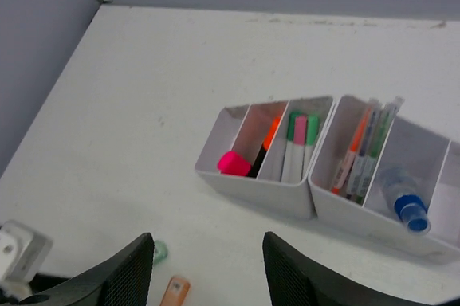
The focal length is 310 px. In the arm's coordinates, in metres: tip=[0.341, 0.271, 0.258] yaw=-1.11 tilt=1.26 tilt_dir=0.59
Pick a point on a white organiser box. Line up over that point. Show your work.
White organiser box: at (269, 185)
Spot straight below the gripper: (287, 279)
Offset right in the picture ≈ 0.005 m (as if seen from straight overhead; perspective puts the point's pixel left of the landing spot)
Offset up in the picture ≈ 0.078 m
Picture right, in the arm's axes = (cos(yaw), sin(yaw)) = (cos(-1.11), sin(-1.11)) = (0.445, -0.896)
Picture up, in the arm's axes = (-sin(yaw), cos(yaw)) = (0.896, 0.445)
Move = offset right × picture right + offset up × picture up = 0.005 × (0.445, -0.896) + 0.078 × (0.896, 0.445) = (0.072, 0.030) m
Target = tip + move = (0.341, 0.271) + (0.072, 0.030) = (0.413, 0.301) m
Distance to move = √(0.072² + 0.030²) = 0.078 m
Lined up to begin with (within 0.02 m)? 0.078 ≥ 0.02, so no
